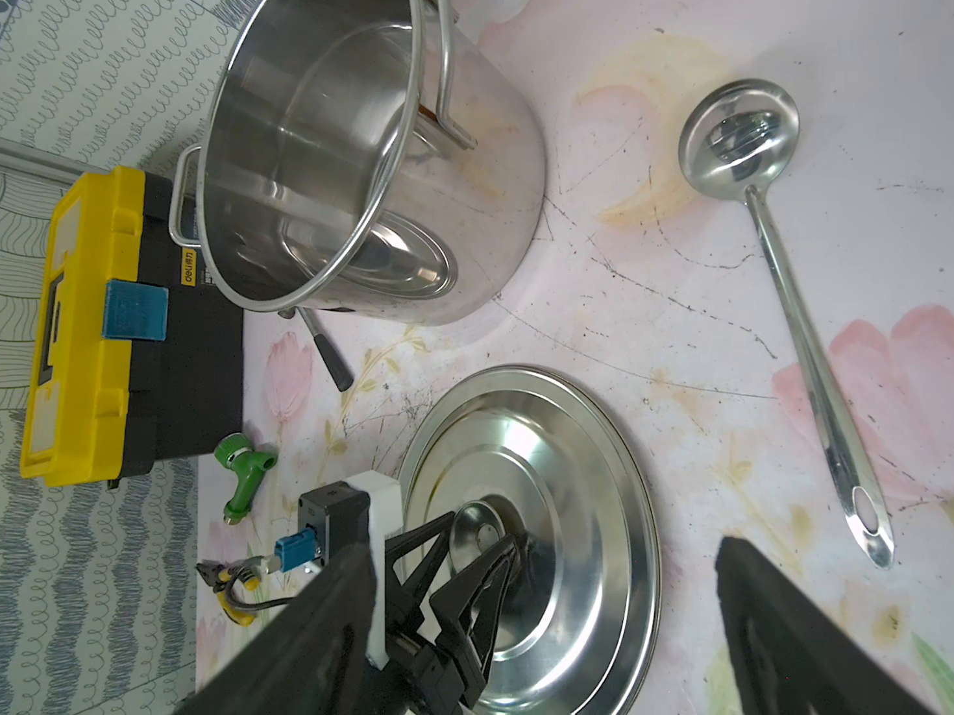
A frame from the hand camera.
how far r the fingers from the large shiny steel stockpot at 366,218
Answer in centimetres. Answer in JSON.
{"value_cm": 21.5}
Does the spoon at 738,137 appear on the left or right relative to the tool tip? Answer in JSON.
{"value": "right"}
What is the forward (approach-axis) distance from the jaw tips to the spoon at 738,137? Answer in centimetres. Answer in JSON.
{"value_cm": 23.5}
